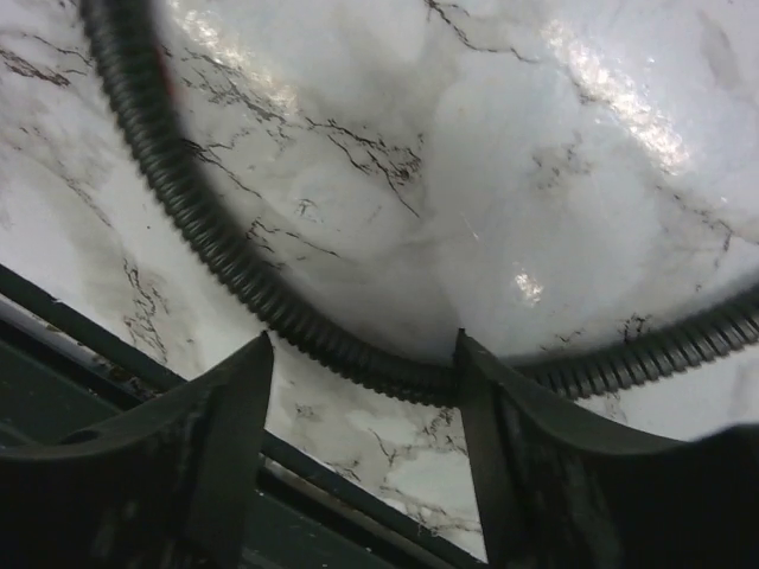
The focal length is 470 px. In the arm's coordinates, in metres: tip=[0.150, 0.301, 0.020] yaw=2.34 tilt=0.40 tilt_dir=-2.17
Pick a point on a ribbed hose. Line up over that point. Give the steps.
Ribbed hose: pixel (178, 202)
Spot straight below the gripper: (366, 337)
Gap right in the picture: about -0.052 m
Gap up in the picture: about 0.047 m
Picture right, in the arm's axes = (cos(yaw), sin(yaw)) = (cos(2.34), sin(2.34)) = (-0.696, 0.718)
Picture up, in the arm's axes = (-sin(yaw), cos(yaw)) = (-0.718, -0.696)
Move = gap right * picture right + gap up * picture up = -0.052 * (-0.696, 0.718) + 0.047 * (-0.718, -0.696) = (0.002, -0.070) m
New position = tip + move = (0.150, 0.301) + (0.002, -0.070) = (0.152, 0.231) m
Distance to move = sqrt(0.002^2 + (-0.070)^2) = 0.070 m
Lined up already (within 0.02 m)? 0.070 >= 0.02, so no
